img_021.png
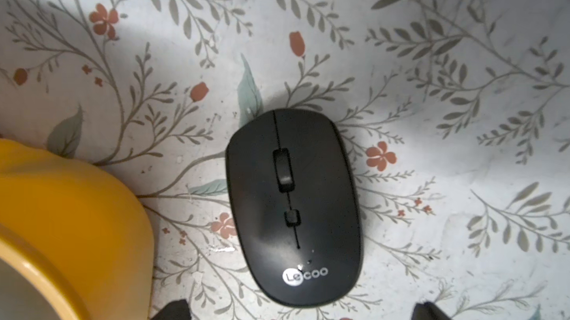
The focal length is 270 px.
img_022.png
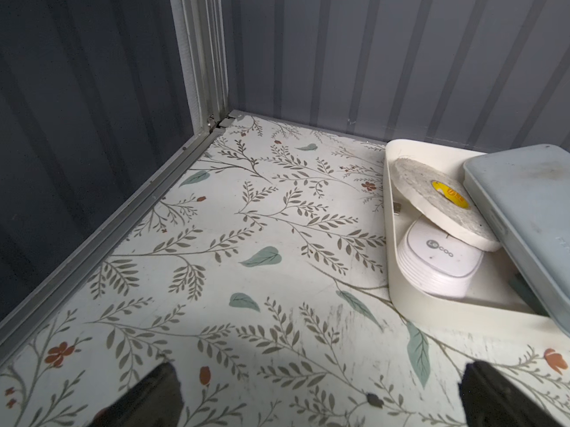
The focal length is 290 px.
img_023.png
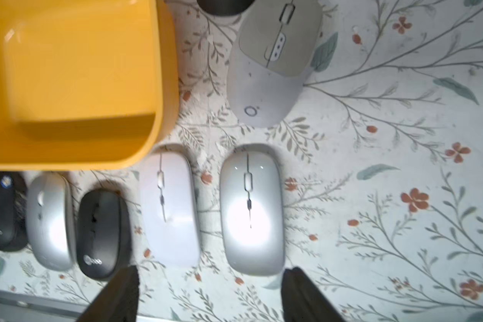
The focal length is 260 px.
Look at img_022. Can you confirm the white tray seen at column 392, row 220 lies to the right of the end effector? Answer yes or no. yes
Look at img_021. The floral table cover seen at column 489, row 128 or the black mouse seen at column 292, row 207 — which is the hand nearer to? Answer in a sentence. Relative to the fingertips, the closer of the floral table cover seen at column 489, row 128 and the black mouse seen at column 292, row 207 is the black mouse.
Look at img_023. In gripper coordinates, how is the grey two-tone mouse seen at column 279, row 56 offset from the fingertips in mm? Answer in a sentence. Your fingertips get to the grey two-tone mouse seen at column 279, row 56 if you move the hand 50 mm right, 48 mm up and 144 mm forward.
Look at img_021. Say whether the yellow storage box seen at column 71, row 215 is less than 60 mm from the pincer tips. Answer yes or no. no
